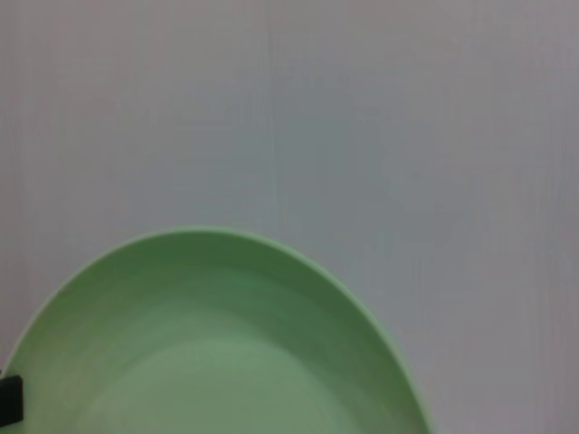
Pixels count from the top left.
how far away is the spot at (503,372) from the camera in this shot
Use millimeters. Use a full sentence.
The camera is separated from the spot at (503,372) by 324 millimeters.
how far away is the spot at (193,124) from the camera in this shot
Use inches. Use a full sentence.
The estimated depth of the spot at (193,124) from the camera is 13.8 inches.
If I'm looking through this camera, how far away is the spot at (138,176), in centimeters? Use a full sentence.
From the lens, the spot at (138,176) is about 35.6 centimeters away.
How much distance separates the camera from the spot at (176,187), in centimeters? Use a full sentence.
The range from the camera to the spot at (176,187) is 35.2 centimeters.
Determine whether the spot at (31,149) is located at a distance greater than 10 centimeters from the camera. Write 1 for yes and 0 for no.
1
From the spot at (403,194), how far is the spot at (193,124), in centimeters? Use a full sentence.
The Euclidean distance from the spot at (403,194) to the spot at (193,124) measures 14.0 centimeters.
